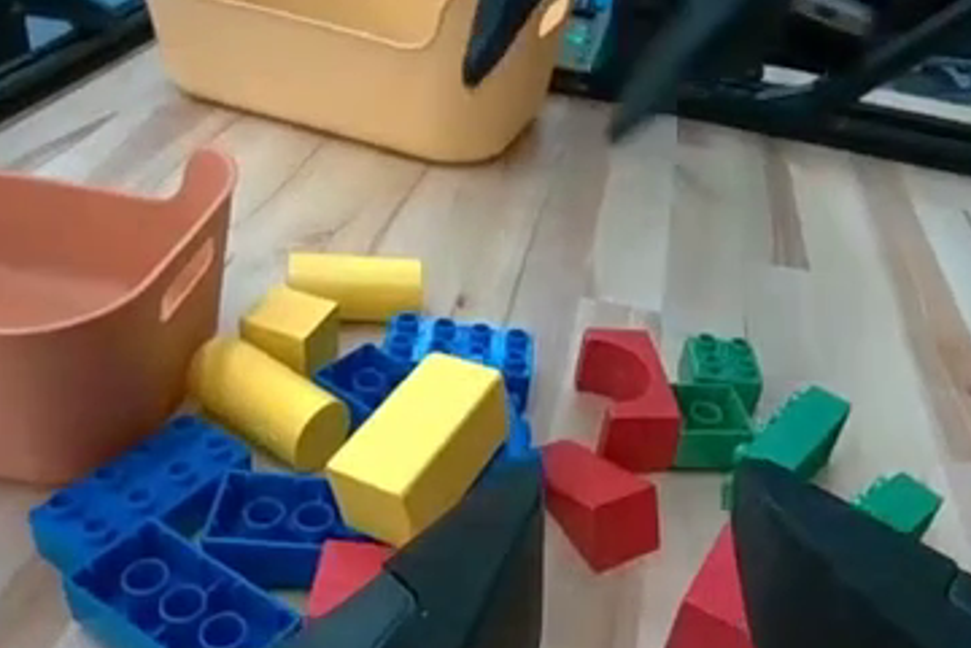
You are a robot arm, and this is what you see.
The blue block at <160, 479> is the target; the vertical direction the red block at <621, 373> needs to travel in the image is down.
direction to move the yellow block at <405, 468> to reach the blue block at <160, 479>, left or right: left
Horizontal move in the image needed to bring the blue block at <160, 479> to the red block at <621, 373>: right.
